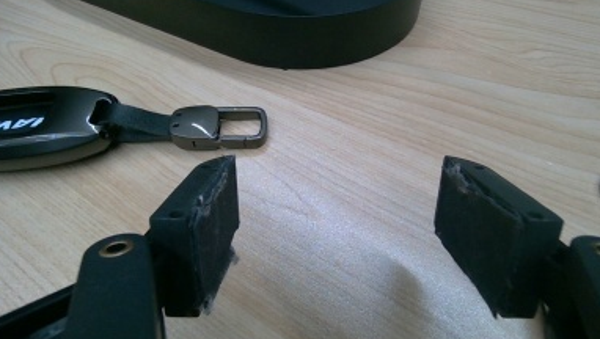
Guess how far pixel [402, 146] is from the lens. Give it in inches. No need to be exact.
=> 6
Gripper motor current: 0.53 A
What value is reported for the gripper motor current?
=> 0.53 A
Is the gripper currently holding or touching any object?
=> The gripper is not holding anything, as the space between its fingers is empty.
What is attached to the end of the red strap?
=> The strap is black; a metal clip.
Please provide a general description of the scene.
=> A glossy black object with a short strap and a metal clip lies on a light wood-grain surface. The dark curved edge of another object is visible at the top of the view. Two dark gripper fingers with worn inner faces extend into the view from the lower left and lower right.
